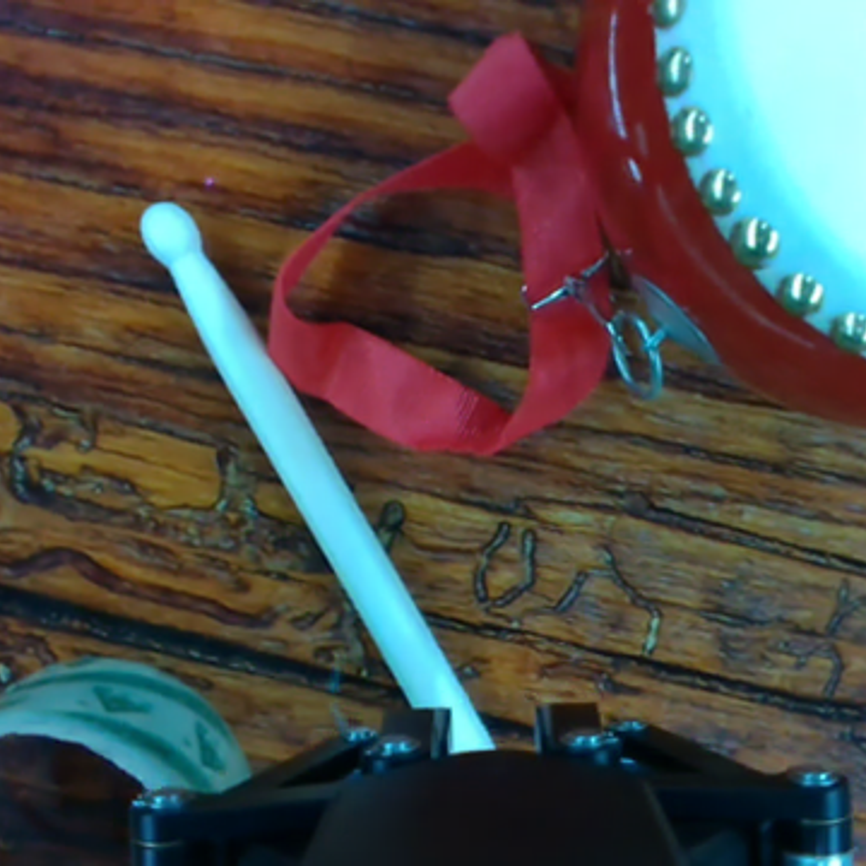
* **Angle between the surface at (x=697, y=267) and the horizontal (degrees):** 77 deg
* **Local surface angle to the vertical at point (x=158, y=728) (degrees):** 1 deg
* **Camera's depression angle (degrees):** 89 deg
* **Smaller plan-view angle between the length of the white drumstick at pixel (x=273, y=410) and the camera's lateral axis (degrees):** 60 deg
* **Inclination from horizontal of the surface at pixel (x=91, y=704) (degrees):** 89 deg
